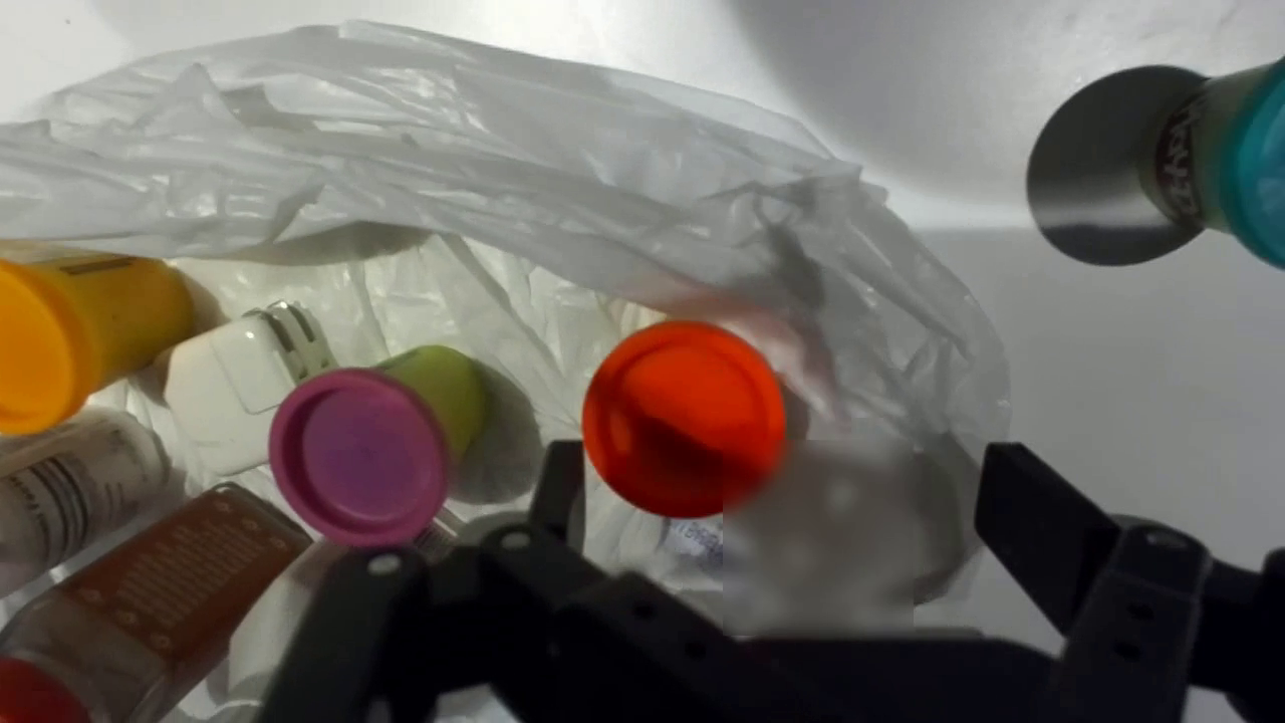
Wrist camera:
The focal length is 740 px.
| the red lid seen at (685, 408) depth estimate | 7 inches |
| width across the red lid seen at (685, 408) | 2 inches |
